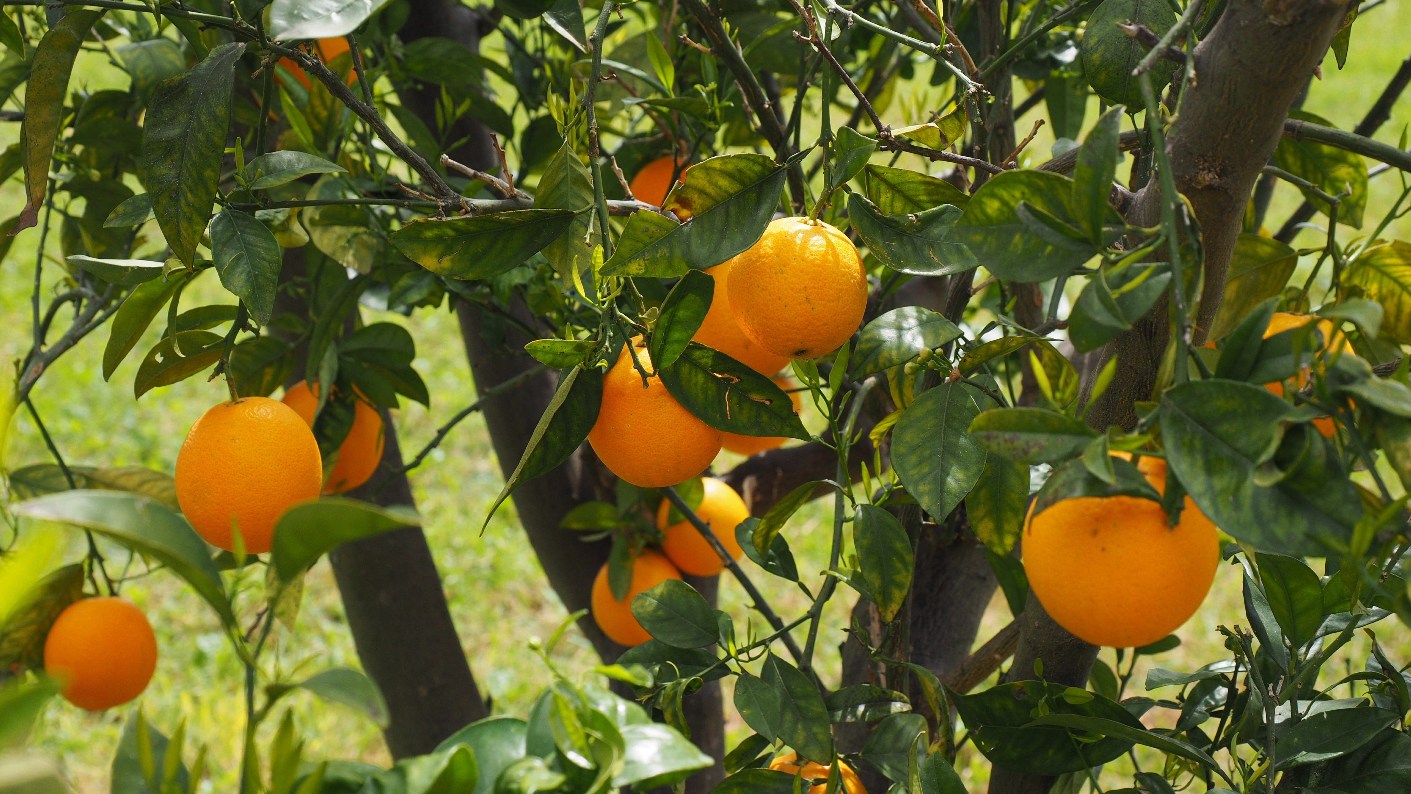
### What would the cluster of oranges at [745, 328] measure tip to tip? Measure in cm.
I'd guess 19.9 centimetres.

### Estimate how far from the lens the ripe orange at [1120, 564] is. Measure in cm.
50.8 centimetres from the camera.

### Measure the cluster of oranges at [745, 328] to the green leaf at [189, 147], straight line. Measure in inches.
Around 9.9 inches.

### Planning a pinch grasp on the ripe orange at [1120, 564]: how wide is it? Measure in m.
Something like 0.073 metres.

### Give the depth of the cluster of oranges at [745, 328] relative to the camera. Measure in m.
Roughly 0.606 metres from the viewpoint.

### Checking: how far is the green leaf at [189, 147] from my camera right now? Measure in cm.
58.3 centimetres or so.

